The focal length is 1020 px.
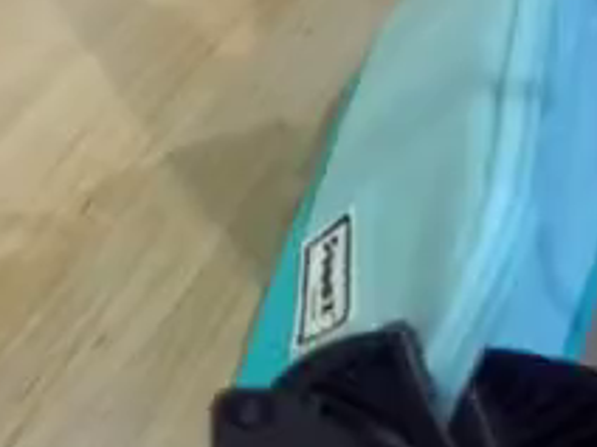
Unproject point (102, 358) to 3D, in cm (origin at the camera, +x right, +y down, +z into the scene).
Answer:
(-5.2, 3.6, 26.8)

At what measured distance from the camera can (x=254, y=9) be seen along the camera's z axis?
0.381 m

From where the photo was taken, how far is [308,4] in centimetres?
39.1

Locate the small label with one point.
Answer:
[328, 274]

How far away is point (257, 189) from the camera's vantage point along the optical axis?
32.1 centimetres

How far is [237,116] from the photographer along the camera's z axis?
1.120ft

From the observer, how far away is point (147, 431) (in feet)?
0.844

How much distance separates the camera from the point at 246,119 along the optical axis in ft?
1.119

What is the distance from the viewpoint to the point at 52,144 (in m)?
0.314

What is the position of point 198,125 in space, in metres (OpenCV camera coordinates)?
(-0.033, -0.032, 0.334)

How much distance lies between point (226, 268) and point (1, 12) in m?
0.129

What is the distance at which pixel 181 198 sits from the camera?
1.023 ft

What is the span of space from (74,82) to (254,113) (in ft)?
0.198
